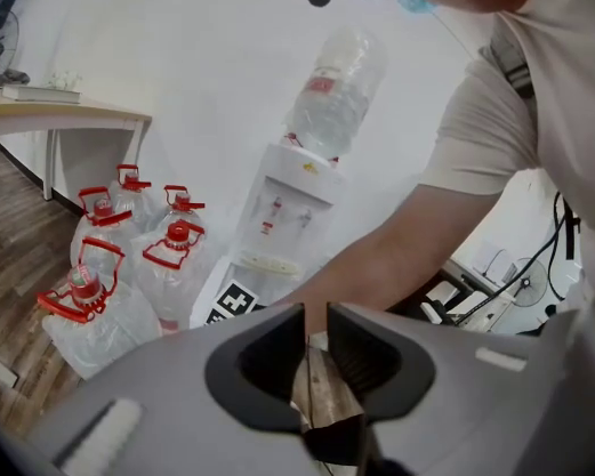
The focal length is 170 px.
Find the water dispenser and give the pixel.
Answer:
[288,207]

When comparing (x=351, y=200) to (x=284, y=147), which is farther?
(x=351, y=200)

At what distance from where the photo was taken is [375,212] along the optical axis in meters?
0.903

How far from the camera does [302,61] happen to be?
533mm

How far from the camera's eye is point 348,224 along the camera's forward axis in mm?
918

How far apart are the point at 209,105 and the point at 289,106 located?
1.163ft

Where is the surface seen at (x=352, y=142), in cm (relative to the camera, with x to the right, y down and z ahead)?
(19.7, -34.9, 55.1)

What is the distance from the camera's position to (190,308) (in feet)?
1.630

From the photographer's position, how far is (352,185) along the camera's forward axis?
824 mm

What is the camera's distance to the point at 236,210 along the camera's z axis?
0.802 m

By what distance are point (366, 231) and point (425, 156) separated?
22.42 inches

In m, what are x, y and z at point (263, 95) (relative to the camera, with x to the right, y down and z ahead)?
(-0.159, -0.604, 0.593)

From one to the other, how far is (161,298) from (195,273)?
0.122 metres

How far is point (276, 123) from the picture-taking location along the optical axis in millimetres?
651

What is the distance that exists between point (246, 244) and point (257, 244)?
0.133 ft

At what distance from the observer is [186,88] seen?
1.766ft

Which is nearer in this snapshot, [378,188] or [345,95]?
[345,95]

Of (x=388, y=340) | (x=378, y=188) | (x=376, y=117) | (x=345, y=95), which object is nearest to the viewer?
(x=388, y=340)
